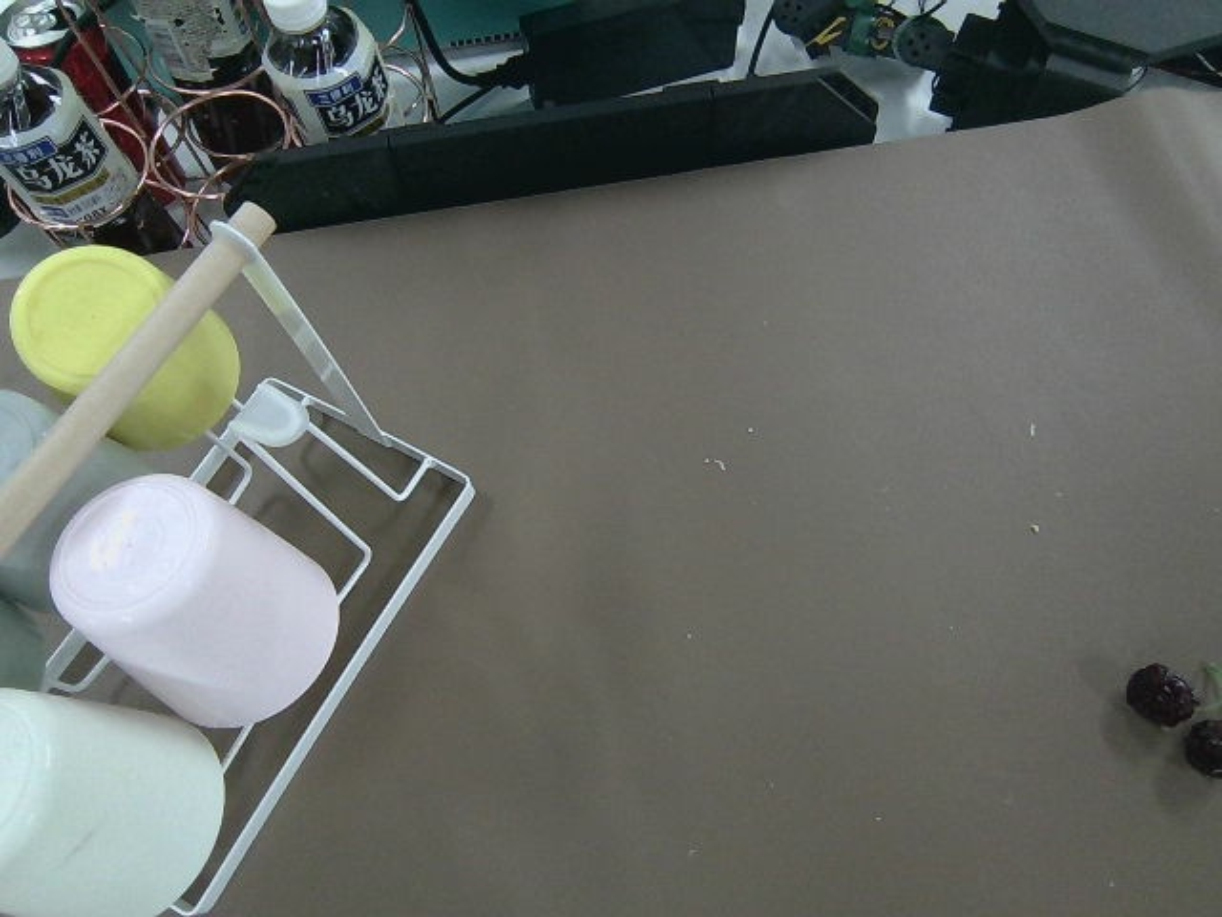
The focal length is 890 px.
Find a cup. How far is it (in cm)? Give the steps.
Location: (205, 606)
Edge pixels: (80, 513), (309, 685)
Size in the image = √((309 − 80)² + (685 − 513)²) = 286 px
Actual size ≈ 10.0 cm
Distance = focal length × actual size ÷ size in the image = 890 × 10.0 ÷ 286 = 31.1 cm
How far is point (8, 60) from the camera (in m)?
0.45
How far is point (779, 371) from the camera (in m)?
0.48
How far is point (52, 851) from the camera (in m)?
0.26
